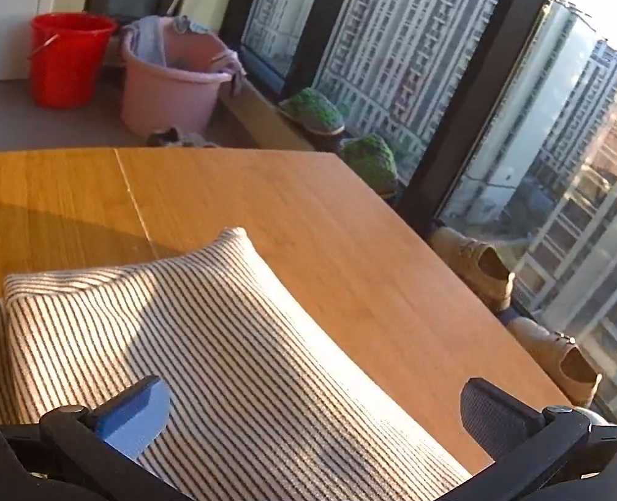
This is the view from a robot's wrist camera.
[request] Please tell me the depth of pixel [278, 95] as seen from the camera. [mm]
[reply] 1560 mm
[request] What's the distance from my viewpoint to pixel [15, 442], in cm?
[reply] 7.6 cm
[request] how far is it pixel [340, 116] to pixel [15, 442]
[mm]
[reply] 1357 mm
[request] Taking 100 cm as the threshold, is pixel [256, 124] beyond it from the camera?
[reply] Yes
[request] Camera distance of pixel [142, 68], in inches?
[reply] 53.9 in
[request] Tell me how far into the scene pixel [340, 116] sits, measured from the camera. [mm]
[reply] 1348 mm
